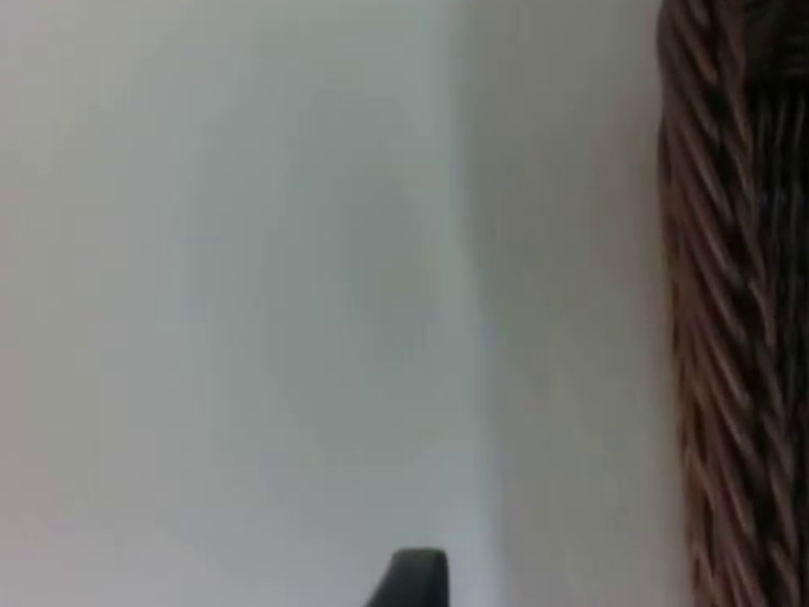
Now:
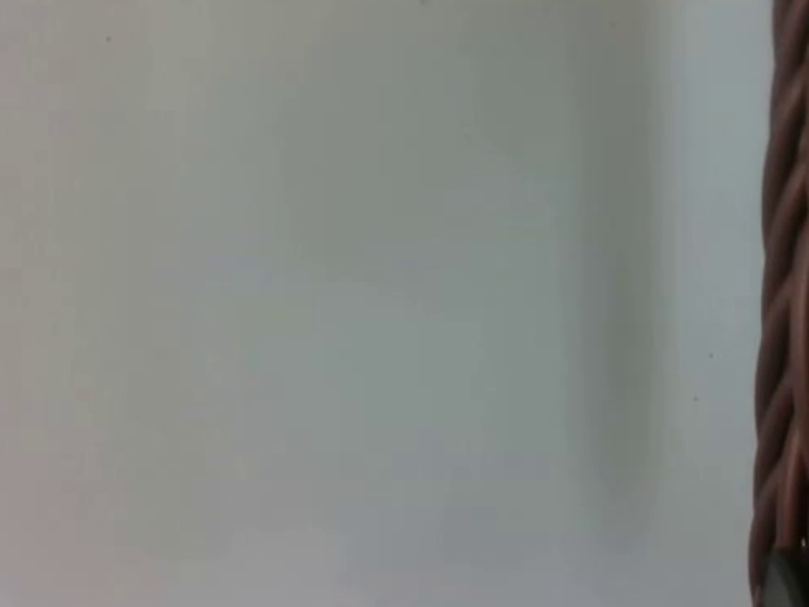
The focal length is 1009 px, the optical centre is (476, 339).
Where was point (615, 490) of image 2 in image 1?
out of view
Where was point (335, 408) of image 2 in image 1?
out of view
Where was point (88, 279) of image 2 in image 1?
out of view
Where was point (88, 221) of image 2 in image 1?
out of view
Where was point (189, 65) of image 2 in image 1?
out of view
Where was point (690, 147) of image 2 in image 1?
out of view
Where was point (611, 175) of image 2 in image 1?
out of view
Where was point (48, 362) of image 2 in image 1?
out of view
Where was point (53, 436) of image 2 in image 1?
out of view
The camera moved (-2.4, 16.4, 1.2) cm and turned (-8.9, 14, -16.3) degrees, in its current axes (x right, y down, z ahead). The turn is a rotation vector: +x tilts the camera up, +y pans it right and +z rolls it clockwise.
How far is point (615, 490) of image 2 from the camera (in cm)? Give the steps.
In image 1: out of view, so can't triangulate
Estimated depth ~ 33.0 cm
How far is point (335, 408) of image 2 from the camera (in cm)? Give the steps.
In image 1: out of view, so can't triangulate
Estimated depth ~ 27.6 cm
